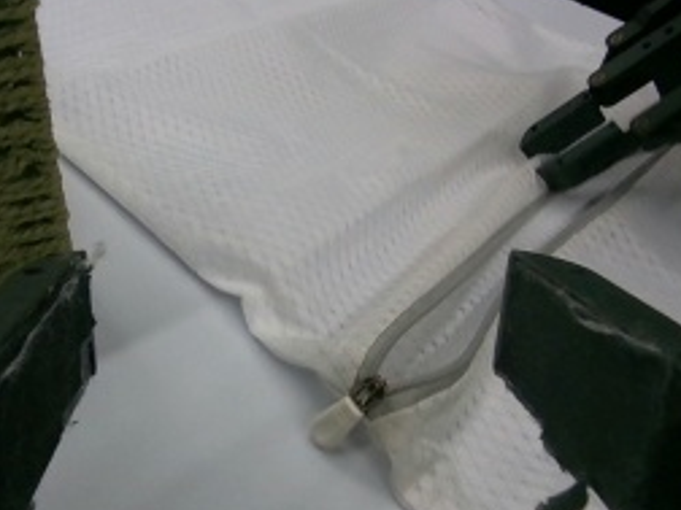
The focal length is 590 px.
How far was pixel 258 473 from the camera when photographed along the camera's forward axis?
0.598 ft

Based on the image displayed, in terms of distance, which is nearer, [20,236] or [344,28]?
[20,236]

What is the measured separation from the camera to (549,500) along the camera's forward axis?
202mm

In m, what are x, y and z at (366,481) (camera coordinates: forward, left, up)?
(0.190, -0.007, -0.072)

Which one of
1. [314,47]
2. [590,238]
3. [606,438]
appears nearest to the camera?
[606,438]

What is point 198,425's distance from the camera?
18.8 centimetres

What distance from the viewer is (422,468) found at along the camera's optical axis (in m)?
0.196

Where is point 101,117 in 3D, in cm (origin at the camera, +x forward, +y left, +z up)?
(28.1, 12.1, 7.0)

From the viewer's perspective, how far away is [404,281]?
251mm

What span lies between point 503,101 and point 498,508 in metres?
0.274

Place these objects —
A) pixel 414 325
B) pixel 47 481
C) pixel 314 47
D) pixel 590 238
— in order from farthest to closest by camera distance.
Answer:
pixel 314 47 > pixel 590 238 > pixel 414 325 > pixel 47 481

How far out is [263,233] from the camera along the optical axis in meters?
0.251

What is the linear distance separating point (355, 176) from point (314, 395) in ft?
0.416

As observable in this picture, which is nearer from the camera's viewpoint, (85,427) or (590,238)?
(85,427)

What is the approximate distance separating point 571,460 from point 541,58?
1.429 feet

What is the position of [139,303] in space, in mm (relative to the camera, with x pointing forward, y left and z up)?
(214, 76, -19)

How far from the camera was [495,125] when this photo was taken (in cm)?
37.1

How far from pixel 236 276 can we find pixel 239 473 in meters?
0.080

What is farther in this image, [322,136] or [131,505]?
[322,136]

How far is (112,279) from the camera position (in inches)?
8.57

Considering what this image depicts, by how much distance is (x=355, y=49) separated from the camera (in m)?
0.400

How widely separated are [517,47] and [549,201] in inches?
7.90

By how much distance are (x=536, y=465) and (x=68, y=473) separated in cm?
15.2
